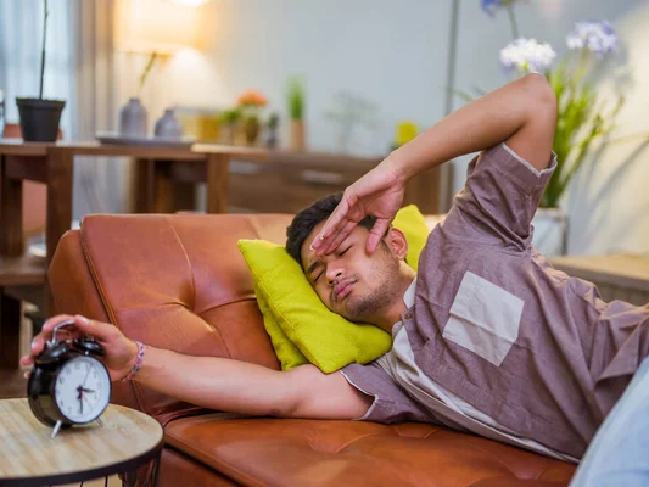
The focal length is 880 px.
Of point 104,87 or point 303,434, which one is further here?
point 104,87

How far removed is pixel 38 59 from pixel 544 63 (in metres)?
3.65

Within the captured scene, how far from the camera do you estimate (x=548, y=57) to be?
11.2ft

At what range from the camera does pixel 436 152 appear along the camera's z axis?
1.66 m

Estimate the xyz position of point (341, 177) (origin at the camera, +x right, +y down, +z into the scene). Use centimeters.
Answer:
(8, -33, 437)

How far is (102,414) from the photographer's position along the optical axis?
1.41 metres

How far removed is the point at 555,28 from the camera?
12.6 ft

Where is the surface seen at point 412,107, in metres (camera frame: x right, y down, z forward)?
(0.45, -0.70, 4.58)

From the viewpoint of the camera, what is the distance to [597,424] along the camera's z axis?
150 cm

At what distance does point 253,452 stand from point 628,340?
0.65m

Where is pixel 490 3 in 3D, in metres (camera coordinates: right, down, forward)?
(0.71, -1.03, 3.80)

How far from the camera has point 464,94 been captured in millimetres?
4252

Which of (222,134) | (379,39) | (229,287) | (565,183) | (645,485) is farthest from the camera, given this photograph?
(222,134)

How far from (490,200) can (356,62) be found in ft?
11.1

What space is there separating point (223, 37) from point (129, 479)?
4882 millimetres

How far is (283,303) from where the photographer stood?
178cm

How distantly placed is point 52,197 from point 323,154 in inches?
89.0

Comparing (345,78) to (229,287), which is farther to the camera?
(345,78)

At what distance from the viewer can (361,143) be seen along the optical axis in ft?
16.0

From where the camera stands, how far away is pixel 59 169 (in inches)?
101

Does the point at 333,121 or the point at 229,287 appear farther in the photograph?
the point at 333,121

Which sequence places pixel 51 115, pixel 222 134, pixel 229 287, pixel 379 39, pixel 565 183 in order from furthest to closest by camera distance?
1. pixel 222 134
2. pixel 379 39
3. pixel 565 183
4. pixel 51 115
5. pixel 229 287

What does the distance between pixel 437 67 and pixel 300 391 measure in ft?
10.0
